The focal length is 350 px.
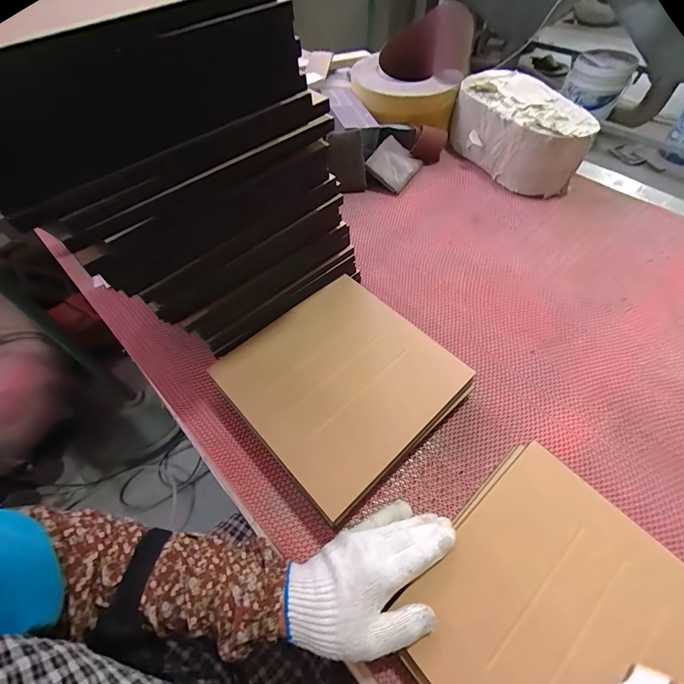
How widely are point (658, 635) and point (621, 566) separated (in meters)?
0.05

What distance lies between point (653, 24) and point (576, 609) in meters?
2.49

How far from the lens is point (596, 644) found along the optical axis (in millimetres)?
301

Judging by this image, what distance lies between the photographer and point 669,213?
0.66 meters

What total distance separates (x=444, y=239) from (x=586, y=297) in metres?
0.25

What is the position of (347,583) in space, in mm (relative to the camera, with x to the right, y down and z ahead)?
(5, 214, 311)

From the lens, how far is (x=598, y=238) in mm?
625

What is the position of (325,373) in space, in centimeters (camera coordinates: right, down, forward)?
(-2.2, 3.9, 44.7)

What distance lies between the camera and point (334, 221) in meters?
0.45

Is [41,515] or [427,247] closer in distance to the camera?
[41,515]

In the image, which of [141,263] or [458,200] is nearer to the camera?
[141,263]

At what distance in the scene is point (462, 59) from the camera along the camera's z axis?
0.79 m

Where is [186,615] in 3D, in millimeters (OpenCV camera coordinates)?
(-130, 229, 294)

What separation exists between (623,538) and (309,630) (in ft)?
1.02

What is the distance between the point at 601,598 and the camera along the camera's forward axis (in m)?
0.32

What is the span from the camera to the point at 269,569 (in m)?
0.32

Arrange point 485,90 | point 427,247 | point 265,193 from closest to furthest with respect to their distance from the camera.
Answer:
point 265,193
point 427,247
point 485,90

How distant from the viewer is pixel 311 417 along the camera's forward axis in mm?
421

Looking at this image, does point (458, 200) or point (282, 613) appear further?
point (458, 200)

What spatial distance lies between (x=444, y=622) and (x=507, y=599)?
64 mm

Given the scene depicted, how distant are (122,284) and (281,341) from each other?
208 mm

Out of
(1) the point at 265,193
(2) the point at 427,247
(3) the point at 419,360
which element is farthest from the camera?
(2) the point at 427,247

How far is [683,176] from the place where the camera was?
68.44 inches
